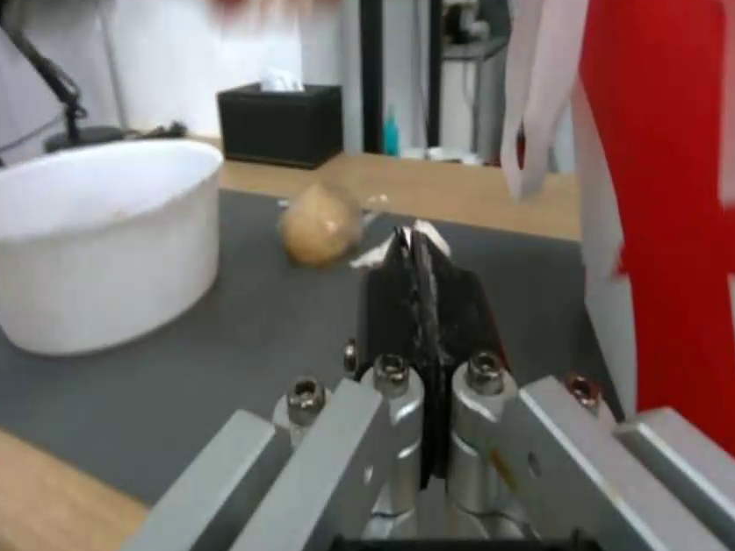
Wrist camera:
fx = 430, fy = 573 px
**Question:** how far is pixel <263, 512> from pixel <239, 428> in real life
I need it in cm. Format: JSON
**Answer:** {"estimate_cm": 1.8}

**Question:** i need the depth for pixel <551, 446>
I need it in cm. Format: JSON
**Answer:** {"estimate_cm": 7.0}

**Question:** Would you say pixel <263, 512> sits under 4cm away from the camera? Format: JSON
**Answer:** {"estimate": false}

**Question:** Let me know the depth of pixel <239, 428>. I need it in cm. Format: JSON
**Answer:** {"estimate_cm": 7.7}

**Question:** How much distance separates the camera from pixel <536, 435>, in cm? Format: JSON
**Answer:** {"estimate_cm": 7.3}

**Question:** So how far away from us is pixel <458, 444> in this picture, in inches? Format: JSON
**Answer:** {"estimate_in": 3.6}

